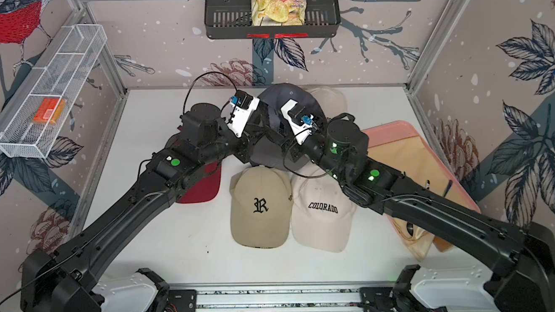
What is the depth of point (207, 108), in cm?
58.1
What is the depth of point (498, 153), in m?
0.85
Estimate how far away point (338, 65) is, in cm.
122.6
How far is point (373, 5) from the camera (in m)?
1.03
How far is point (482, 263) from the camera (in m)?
0.45
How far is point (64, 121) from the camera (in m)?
0.73
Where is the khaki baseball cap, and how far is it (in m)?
(261, 196), 0.853 m
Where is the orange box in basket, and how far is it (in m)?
(48, 111), 0.725 m
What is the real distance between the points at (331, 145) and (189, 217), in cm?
54.5
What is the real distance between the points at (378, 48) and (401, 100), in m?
0.23
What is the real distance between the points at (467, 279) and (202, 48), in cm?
99.5
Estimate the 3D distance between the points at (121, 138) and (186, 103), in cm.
67.7
